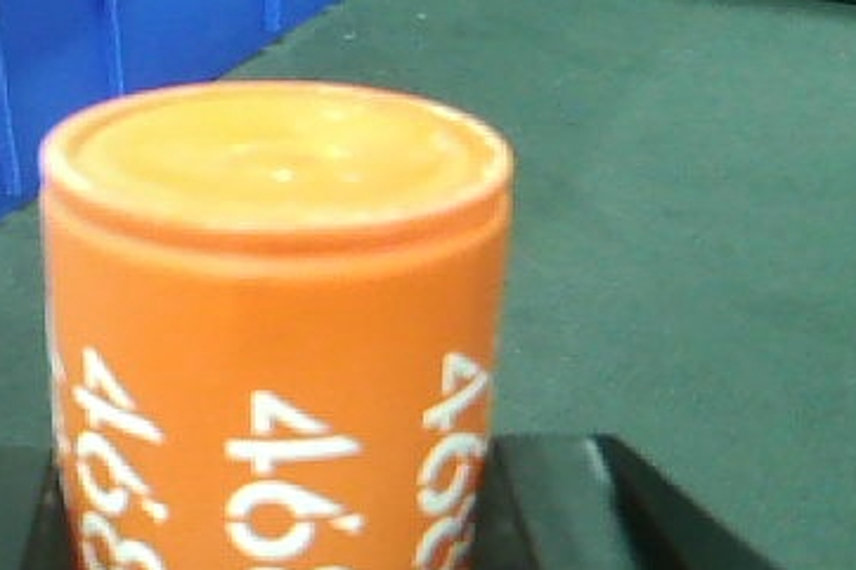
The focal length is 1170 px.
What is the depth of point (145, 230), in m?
0.090
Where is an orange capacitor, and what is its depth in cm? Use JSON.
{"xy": [277, 379], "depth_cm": 9.0}
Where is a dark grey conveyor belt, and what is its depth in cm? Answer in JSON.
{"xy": [686, 192], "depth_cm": 66.8}
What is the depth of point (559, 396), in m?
0.526
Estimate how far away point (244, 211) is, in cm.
8.9
